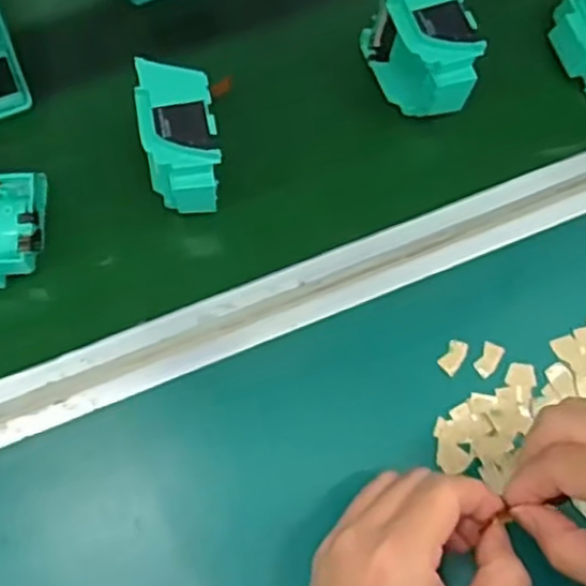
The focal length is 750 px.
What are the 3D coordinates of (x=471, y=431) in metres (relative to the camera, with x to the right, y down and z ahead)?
(0.098, 0.076, 0.435)

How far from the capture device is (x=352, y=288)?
45.1cm

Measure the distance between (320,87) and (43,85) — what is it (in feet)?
0.623

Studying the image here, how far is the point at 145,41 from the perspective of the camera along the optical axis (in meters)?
0.504

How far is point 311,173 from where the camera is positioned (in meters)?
0.535

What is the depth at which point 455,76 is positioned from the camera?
44.1cm

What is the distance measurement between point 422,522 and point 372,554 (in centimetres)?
2.6

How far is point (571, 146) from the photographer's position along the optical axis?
498 millimetres

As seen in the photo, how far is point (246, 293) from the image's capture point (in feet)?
1.471

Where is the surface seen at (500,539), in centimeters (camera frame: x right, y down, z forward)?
(9.1, 10.8, 35.2)

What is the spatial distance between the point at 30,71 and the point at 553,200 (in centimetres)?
35.4

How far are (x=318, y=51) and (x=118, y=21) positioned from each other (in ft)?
0.476

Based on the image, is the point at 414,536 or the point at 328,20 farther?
the point at 328,20

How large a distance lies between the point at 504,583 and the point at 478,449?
10.5cm

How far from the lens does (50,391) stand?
42.0 centimetres

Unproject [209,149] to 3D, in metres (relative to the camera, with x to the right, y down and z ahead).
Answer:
(-0.046, -0.078, 0.398)

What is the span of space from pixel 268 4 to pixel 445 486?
0.335 meters

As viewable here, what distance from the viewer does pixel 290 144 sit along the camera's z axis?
527 mm

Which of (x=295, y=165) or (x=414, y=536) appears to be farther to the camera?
(x=295, y=165)

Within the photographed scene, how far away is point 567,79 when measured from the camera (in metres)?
0.509
